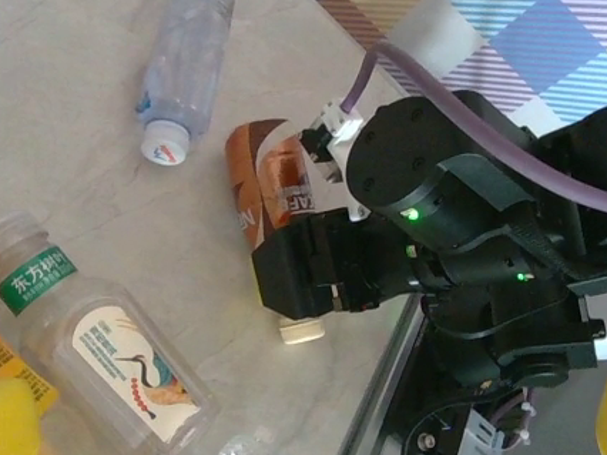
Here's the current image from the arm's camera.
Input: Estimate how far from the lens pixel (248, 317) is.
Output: It's 0.415 m away.
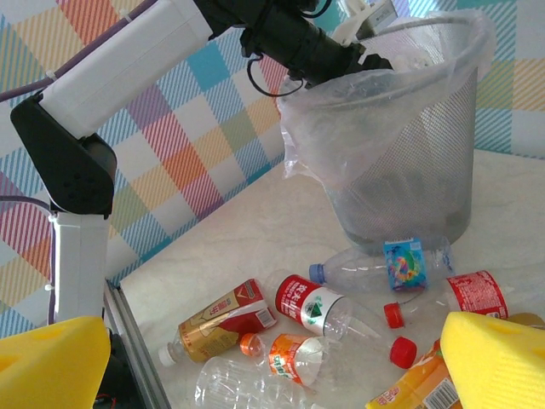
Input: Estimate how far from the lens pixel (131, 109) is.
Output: It's 0.722 m away.
